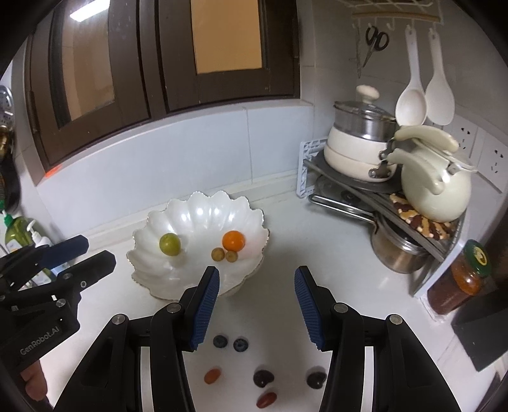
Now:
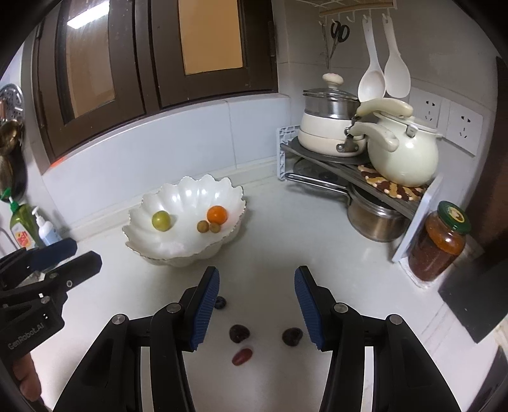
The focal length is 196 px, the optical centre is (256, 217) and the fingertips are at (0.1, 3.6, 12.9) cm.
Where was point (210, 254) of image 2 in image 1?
[228, 288]
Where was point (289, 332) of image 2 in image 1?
[314, 376]
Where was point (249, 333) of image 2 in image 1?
[273, 378]
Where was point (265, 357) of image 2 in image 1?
[288, 398]
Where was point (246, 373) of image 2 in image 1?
out of view
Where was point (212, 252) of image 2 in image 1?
[231, 286]
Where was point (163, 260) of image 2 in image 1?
[174, 297]
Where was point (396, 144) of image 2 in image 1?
[442, 188]
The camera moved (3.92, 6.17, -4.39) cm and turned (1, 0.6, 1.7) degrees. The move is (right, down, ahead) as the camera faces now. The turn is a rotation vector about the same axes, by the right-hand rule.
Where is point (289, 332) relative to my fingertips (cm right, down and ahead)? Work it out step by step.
Match in image 1: (314, 376)
Lens distortion: too large to triangulate
Depth: about 23.5 cm
Right of the camera: about 4.6 cm
Down from the camera: about 15.9 cm
Offset = (right, down, depth) - fingertips = (4.6, 15.9, 23.5) - (0.1, 3.6, 12.9) = (4.5, 12.3, 10.6) cm
Between the fingers? no
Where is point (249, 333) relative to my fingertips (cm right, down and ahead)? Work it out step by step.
Match in image 1: (273, 378)
Lens distortion: too large to triangulate
Depth: about 24.5 cm
Right of the camera: about -1.1 cm
Down from the camera: about 16.7 cm
Offset = (right, down, depth) - fingertips = (-1.1, 16.7, 24.5) - (0.1, 3.6, 12.9) = (-1.2, 13.1, 11.6) cm
Between the fingers? no
